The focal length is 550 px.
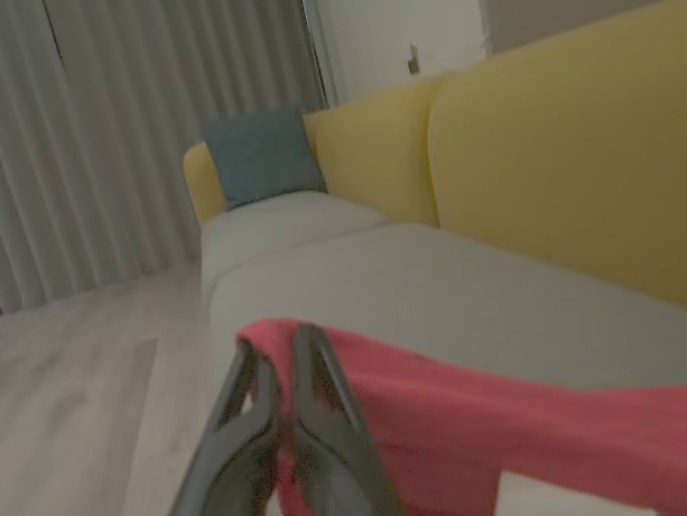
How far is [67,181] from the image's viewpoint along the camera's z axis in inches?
122.65

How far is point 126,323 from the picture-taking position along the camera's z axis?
7.741ft

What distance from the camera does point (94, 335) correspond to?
89.07 inches

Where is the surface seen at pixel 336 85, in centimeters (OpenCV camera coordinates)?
(-4.6, -94.8, 310.8)

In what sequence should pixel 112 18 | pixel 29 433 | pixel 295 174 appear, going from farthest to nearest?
pixel 112 18 > pixel 295 174 > pixel 29 433

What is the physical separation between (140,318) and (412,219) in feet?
4.677

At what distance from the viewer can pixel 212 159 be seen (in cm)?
246.2

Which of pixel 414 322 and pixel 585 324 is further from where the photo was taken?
pixel 414 322

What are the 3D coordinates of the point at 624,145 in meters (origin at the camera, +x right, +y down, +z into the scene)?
(0.360, -0.144, 0.755)

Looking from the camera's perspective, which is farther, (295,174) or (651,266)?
(295,174)

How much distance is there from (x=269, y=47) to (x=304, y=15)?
283 millimetres

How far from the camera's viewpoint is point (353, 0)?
2536mm

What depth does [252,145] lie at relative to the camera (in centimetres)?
245.0

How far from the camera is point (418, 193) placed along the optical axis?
1492 mm

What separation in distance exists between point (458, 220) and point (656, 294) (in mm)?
571

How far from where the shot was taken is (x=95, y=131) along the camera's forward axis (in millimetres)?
3124

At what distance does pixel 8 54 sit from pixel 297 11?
1680 mm

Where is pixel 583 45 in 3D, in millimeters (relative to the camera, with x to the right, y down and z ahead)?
(343, -306, 846)

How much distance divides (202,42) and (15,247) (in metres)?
1.652

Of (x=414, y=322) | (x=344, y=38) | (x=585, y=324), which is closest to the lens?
(x=585, y=324)

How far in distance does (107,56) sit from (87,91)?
22.7 cm

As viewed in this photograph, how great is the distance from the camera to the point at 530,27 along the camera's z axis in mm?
1401

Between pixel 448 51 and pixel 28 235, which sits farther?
pixel 28 235
